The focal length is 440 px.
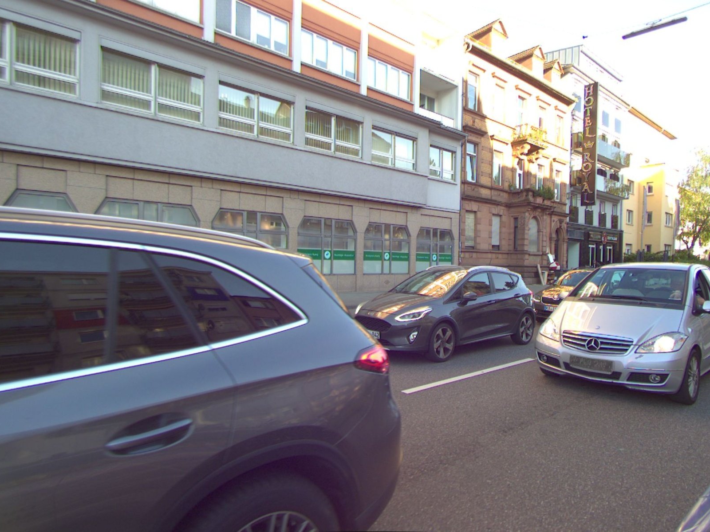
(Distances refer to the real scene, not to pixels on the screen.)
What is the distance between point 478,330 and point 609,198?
35.7 meters

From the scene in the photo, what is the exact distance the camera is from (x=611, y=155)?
34.6 m

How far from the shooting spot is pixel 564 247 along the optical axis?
31.7 meters

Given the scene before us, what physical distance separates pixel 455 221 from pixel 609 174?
70.5 feet

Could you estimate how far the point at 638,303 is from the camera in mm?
5213

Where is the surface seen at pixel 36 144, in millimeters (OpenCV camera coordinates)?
(-8309, -3074, 11906)

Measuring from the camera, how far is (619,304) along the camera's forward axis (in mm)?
5321

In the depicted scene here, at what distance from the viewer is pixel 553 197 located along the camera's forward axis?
89.1 feet

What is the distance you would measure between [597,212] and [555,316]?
34.5 m

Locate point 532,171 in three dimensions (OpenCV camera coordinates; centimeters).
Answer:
(1175, -599, 2845)

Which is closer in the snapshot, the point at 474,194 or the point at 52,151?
the point at 52,151

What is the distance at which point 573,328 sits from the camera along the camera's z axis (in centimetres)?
536

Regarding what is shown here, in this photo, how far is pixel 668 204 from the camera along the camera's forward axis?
40.7m

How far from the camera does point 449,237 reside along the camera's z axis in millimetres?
23928

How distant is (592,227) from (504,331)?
31.2 meters

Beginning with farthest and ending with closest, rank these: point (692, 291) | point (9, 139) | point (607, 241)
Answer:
point (607, 241) → point (9, 139) → point (692, 291)

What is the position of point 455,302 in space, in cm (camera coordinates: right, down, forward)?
(165, 57, 712)

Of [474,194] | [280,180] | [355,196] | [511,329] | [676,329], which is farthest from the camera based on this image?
[474,194]

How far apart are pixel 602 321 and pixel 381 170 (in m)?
15.2

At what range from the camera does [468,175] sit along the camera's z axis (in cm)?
2550

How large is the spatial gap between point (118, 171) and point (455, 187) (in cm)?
1599

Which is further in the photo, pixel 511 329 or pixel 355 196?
pixel 355 196

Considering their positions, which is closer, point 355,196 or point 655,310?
point 655,310
